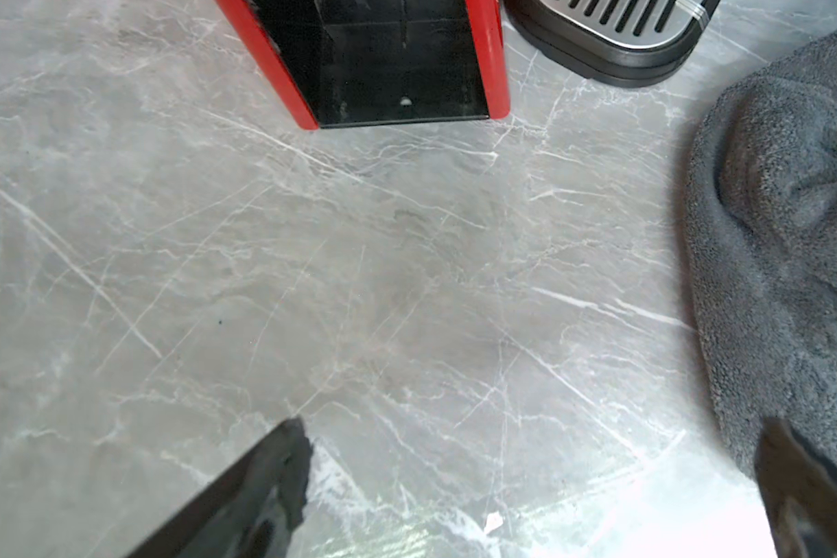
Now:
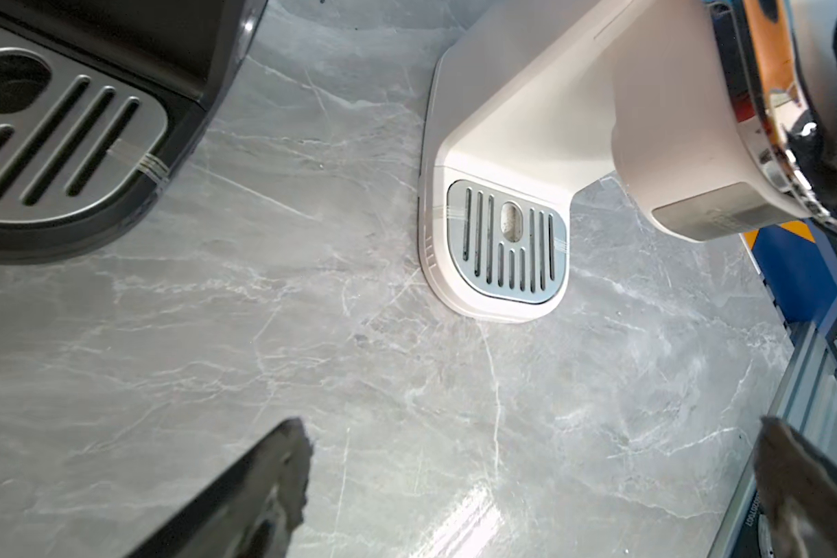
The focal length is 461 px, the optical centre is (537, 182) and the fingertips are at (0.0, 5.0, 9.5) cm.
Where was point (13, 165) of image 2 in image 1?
[626, 9]
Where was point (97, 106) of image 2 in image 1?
out of view
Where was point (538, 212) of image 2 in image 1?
out of view
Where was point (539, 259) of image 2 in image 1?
out of view
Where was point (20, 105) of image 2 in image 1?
out of view
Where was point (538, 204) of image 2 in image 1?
out of view
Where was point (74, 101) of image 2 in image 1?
out of view
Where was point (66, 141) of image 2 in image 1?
out of view
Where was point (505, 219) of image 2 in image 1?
out of view
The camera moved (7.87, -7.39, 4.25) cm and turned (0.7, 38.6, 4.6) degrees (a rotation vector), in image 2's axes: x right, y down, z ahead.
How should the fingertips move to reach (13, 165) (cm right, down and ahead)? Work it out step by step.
Same point in image 1: (626, 9)
Lens distortion: small
Corrected for the turn = (626, 9) rotated by (-0.7, -38.6, -4.6) degrees = (279, 2)
Parallax in x = 279 − 13 = 266 px
Pixels from centre = 279 − 537 = -258 px
Depth = (focal length × move right − pixels from centre × move ahead) ÷ parallax = (461 × 7.87 − (-258) × 4.25) ÷ 266 = (3628.07 − (-1096.5)) ÷ 266 = 4724.57 ÷ 266 = 17.8 cm
Right of the camera = (x − centre x) × depth ÷ focal length = (13 − 537) × 17.8 ÷ 461 = -20.2 cm
Down from the camera = (y − centre y) × depth ÷ focal length = (165 − 182) × 17.8 ÷ 461 = -0.7 cm
From the fingertips = (right, down, depth) − fingertips = (-20.2, -0.7, 17.8) − (0.0, 5.0, 9.5) = (-20.2, -5.7, 8.3) cm
Between the fingers? no
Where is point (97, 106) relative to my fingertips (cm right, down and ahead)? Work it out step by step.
Same point in image 1: out of view, so can't triangulate
Depth by eye ≈ 20.1 cm
Right of the camera ≈ -19.2 cm
Down from the camera ≈ -3.1 cm
From the fingertips = (right, down, depth) − fingertips = (-19.2, -3.1, 20.1) − (0.0, 5.0, 9.5) = (-19.2, -8.1, 10.6) cm
Between the fingers? no
